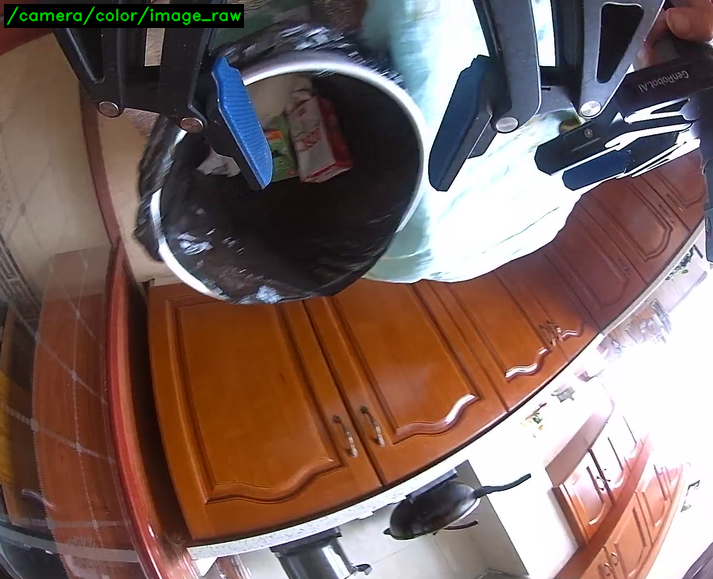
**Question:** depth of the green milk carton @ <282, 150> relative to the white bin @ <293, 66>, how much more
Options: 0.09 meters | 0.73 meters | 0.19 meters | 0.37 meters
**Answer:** 0.19 meters

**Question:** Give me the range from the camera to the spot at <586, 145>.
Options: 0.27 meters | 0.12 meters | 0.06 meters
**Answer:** 0.12 meters

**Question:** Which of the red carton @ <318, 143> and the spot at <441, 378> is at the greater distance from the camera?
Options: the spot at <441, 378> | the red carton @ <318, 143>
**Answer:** the spot at <441, 378>

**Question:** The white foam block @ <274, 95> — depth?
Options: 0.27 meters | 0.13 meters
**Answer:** 0.27 meters

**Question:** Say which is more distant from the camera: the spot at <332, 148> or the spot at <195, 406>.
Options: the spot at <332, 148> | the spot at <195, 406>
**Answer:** the spot at <195, 406>

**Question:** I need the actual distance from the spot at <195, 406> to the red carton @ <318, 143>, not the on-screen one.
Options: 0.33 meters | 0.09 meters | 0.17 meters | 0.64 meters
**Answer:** 0.64 meters

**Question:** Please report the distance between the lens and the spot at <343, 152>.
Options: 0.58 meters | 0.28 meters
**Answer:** 0.28 meters

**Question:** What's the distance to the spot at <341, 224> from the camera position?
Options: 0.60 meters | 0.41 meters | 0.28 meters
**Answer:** 0.28 meters

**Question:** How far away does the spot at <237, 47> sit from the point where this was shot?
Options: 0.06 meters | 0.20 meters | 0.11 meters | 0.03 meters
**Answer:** 0.11 meters

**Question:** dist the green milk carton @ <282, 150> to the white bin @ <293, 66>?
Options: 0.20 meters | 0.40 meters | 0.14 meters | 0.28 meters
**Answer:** 0.20 meters

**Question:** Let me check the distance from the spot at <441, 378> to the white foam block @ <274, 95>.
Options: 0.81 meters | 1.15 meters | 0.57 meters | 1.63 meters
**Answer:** 0.81 meters

